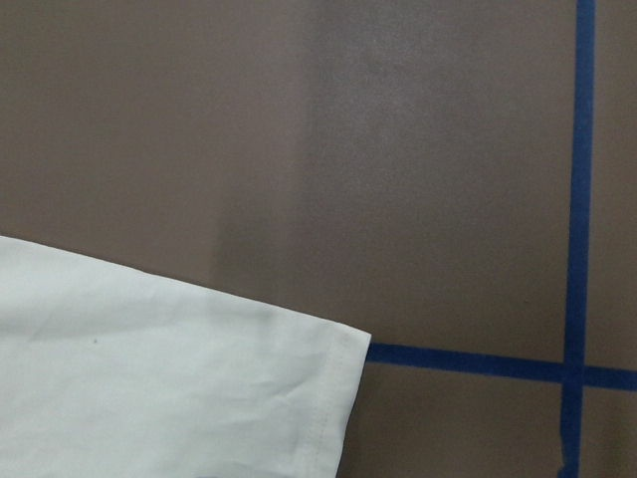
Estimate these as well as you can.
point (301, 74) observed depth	0.258m
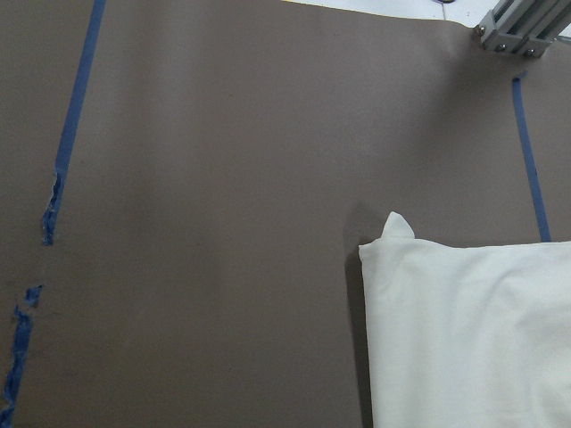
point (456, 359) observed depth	0.306m
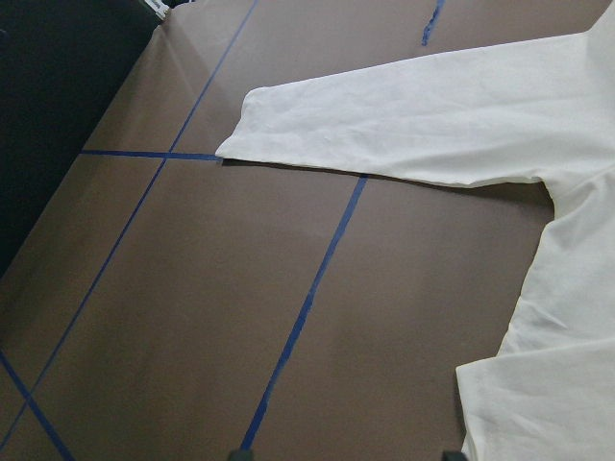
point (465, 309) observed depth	0.305m
